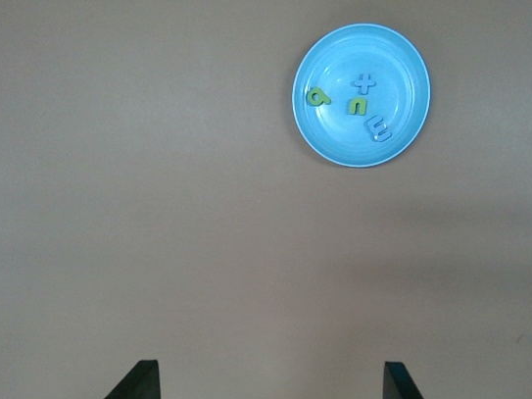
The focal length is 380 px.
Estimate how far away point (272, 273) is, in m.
0.643
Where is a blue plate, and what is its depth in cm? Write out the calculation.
Pixel: (361, 90)
Endpoints: (361, 24), (361, 167)
Size in the image = 167 − 24 = 143 px
Actual size ≈ 20.0 cm
Distance from the camera = focal length × actual size / size in the image = 380 × 20.0 / 143 = 53.1 cm
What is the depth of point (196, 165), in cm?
61.2
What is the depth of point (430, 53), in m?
0.555
